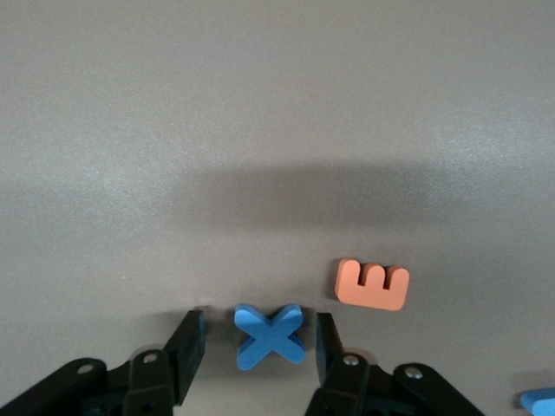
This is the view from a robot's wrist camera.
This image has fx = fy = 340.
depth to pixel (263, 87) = 15.2 centimeters
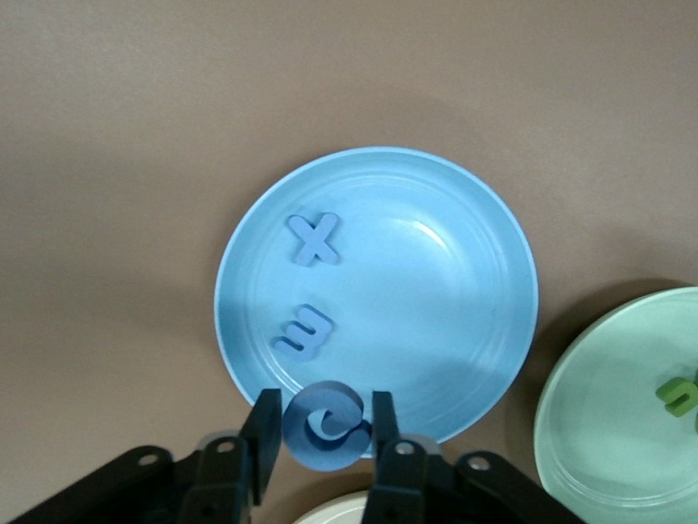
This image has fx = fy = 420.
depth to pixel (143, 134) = 25.2 centimeters
